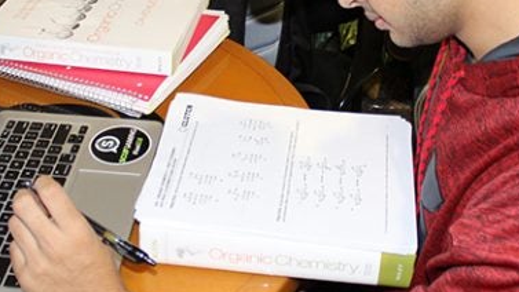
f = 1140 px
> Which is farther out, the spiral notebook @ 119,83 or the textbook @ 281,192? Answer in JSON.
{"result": "spiral notebook"}
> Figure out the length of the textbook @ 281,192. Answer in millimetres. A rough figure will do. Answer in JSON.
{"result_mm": 262}
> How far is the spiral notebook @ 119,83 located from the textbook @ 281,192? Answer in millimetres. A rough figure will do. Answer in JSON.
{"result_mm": 274}
